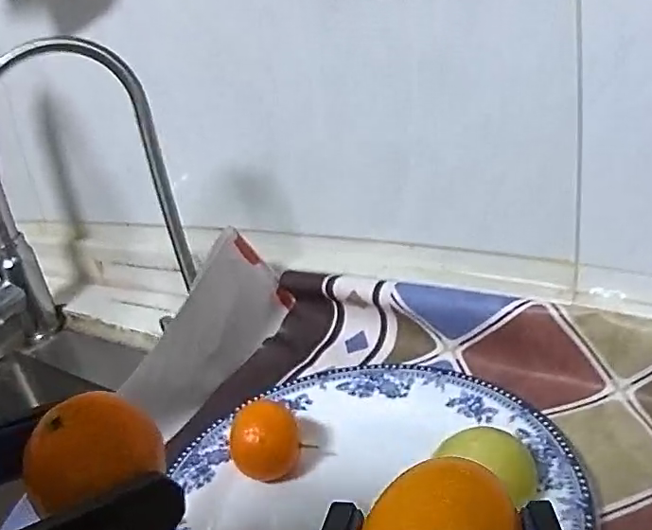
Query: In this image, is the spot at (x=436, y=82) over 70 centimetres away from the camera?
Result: no
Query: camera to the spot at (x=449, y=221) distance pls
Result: 35.4 centimetres
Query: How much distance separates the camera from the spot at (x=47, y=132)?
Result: 55.7 centimetres
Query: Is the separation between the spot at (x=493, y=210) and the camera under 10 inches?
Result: no
